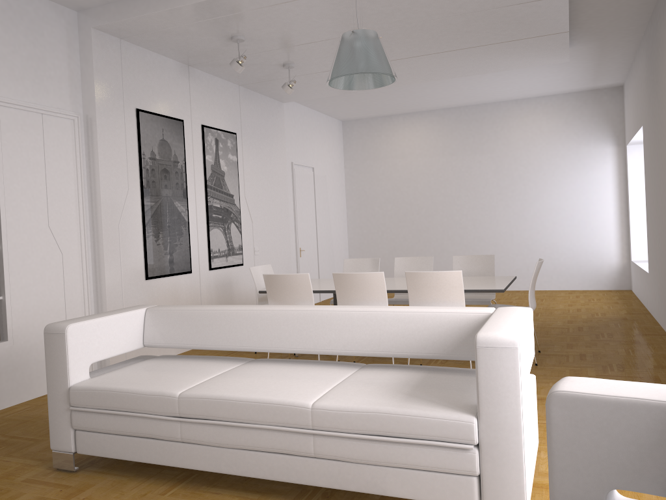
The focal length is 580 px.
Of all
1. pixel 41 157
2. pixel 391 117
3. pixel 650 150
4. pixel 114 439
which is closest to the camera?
pixel 114 439

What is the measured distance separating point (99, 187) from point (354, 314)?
3341mm

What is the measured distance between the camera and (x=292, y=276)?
521cm

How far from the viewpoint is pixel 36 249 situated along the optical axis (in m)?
4.98

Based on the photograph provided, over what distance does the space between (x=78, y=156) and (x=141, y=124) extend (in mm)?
823

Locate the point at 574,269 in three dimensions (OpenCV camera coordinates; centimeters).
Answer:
(430, 56, 1027)

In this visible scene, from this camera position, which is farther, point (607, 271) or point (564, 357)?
point (607, 271)

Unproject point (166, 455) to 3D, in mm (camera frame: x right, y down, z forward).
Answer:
(-868, 1131, 3001)

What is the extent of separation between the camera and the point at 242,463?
282 centimetres

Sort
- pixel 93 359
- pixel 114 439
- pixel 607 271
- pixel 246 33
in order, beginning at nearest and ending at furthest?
pixel 114 439 → pixel 93 359 → pixel 246 33 → pixel 607 271

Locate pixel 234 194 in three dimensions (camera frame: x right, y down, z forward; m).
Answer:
(-1.30, -0.57, 7.61)

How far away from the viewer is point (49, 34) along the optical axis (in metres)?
5.20

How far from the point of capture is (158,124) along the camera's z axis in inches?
246

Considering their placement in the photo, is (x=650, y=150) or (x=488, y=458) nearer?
(x=488, y=458)

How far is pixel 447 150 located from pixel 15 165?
7976 mm

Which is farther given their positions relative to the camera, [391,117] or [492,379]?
[391,117]

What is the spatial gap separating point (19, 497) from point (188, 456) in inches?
36.6

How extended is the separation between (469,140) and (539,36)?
4.52m

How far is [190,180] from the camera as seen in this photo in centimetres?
677

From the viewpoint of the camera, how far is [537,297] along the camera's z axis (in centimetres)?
962

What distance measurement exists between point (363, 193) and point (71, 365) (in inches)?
350

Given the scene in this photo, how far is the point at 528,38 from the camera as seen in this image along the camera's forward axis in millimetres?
6436

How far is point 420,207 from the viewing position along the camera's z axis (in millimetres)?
11300
